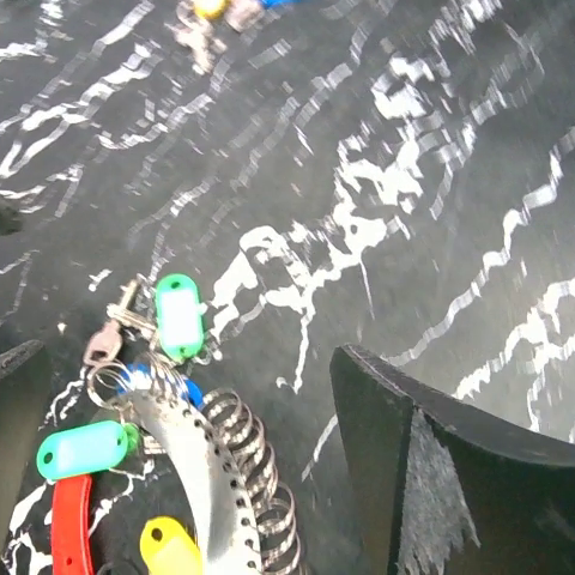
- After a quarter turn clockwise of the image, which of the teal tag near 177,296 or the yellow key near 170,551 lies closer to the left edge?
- the yellow key
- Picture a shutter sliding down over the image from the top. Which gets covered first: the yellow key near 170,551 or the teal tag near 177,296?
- the teal tag
